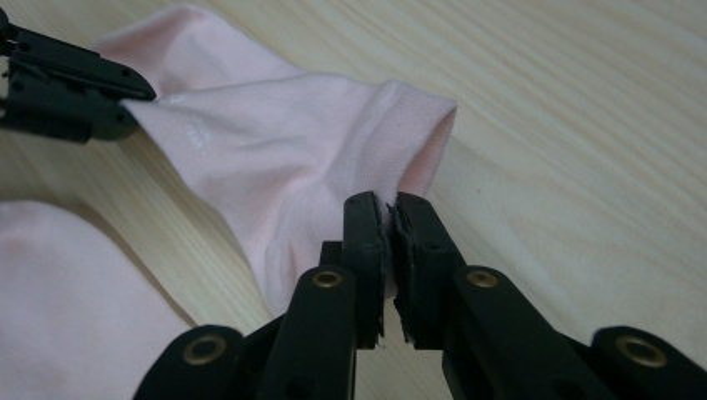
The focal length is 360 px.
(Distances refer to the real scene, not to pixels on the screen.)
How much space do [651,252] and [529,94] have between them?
8.1cm

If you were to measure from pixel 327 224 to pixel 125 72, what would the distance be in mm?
87

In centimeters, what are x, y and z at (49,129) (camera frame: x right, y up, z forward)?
(-10.2, 2.4, 12.1)

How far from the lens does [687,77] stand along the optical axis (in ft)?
0.524

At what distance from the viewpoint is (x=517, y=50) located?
0.169 metres

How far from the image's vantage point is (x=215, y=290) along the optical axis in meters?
0.149

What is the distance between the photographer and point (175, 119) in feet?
0.358

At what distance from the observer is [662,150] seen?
0.498 ft

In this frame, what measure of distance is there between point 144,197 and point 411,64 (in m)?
0.136

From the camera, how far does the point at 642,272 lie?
5.50 inches

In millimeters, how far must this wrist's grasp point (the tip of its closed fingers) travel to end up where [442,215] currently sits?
47

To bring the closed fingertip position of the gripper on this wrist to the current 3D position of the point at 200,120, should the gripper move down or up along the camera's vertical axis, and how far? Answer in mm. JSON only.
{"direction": "up", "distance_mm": 32}

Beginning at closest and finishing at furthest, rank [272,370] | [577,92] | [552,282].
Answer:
[272,370]
[552,282]
[577,92]

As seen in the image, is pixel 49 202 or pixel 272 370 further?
pixel 49 202

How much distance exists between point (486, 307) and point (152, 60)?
179 mm

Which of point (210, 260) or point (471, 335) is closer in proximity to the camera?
point (471, 335)

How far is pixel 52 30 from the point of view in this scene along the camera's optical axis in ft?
0.623

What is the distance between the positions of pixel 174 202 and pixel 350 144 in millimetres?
93

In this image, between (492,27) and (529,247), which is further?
(492,27)

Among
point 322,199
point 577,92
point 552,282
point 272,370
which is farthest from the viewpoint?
point 577,92

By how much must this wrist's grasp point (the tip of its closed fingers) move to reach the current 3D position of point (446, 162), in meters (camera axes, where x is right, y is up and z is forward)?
(0.031, 0.023, 0.044)

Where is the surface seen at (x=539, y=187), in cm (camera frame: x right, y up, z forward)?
(7.8, 0.5, 15.1)

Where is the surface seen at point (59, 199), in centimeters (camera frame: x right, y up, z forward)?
(-13.4, 0.0, 16.4)

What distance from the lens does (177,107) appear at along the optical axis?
0.413 feet

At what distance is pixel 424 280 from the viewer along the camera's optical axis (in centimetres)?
7.4

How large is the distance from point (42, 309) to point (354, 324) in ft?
0.526

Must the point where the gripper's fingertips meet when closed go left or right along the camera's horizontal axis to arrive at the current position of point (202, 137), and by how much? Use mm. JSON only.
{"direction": "left", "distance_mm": 55}
